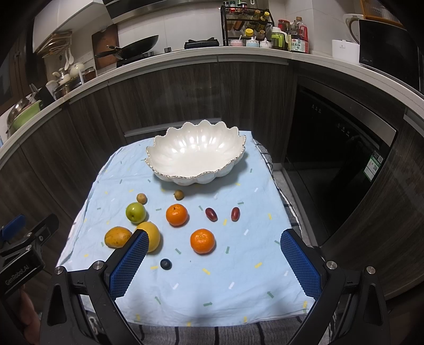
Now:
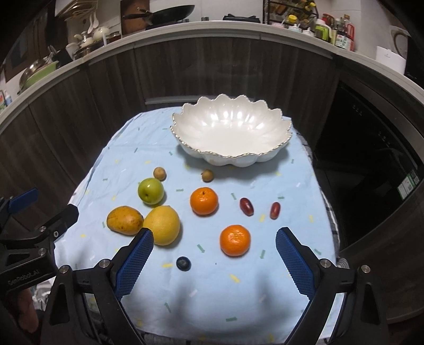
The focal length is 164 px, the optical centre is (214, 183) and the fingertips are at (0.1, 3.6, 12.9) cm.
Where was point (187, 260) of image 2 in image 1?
[168, 261]
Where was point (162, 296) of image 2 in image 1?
[152, 291]
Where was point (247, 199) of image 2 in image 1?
[211, 208]
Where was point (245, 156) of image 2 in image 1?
[203, 174]
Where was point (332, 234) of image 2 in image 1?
[292, 226]
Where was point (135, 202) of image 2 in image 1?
[125, 223]
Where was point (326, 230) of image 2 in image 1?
[285, 223]
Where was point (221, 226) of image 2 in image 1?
[192, 232]
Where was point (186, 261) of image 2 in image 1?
[167, 261]
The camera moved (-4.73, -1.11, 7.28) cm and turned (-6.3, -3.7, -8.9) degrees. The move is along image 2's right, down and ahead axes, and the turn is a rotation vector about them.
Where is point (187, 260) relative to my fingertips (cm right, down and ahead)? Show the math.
In image 1: (168, 261)
Lens distortion: too large to triangulate
Depth ~ 21.6 cm
Right of the camera ~ -3.8 cm
Down from the camera ~ 11.1 cm
Offset = (right, down, depth) - fingertips = (-3.8, 11.1, 21.6) - (0.1, 3.6, 12.9) = (-3.9, 7.5, 8.7) cm
If I closed now, would that point be between the fingertips? no
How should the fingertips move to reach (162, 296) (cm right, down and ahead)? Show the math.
In image 1: (152, 291)
Lens distortion: large, but it mostly cancels out here
With the camera's turn undone = (152, 291) rotated by (6.3, 3.7, 8.9) degrees = (154, 256)
Disparity in y = 256 - 296 = -40 px
Pixels from centre = 256 - 183 = 73 px
Depth = (focal length * move down - pixels from centre * move ahead) / disparity = (164 * (-1.11) - 73 * 7.28) / (-40) = (-182.04 - 531.44) / (-40) = -713.48 / (-40) = 17.8 cm
Right of the camera ~ -7.2 cm
Down from the camera ~ 15.5 cm
Offset = (right, down, depth) - fingertips = (-7.2, 15.5, 17.8) - (0.1, 3.6, 12.9) = (-7.3, 11.9, 4.9) cm
If I closed now, would that point be between the fingertips? no
